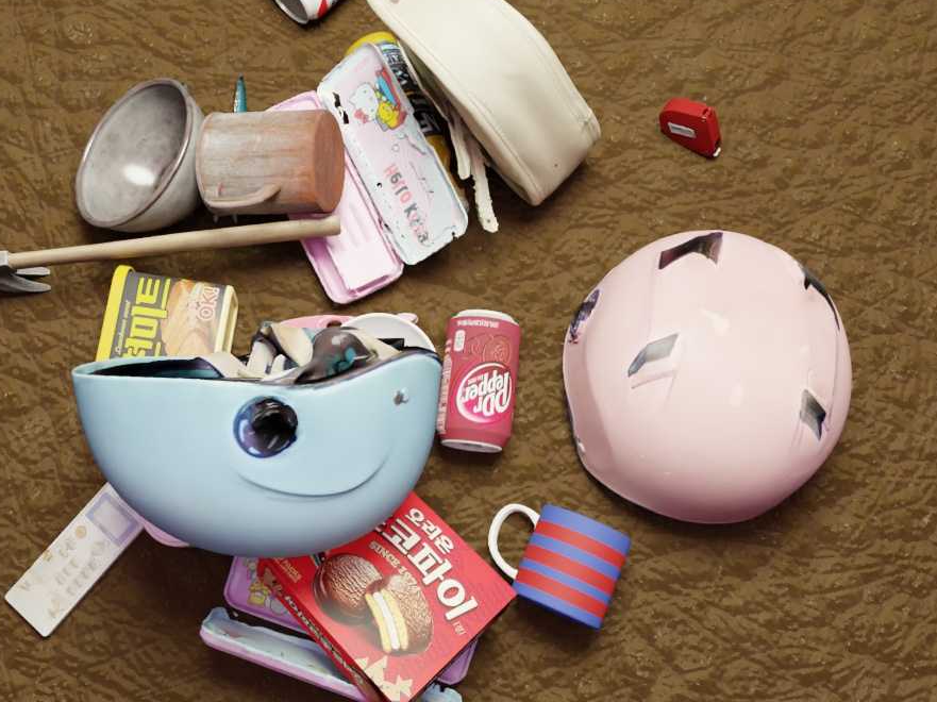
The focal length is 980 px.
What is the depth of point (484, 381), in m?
0.81
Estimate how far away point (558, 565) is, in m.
0.77
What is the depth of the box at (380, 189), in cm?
88.4
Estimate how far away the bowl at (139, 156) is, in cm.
87.3
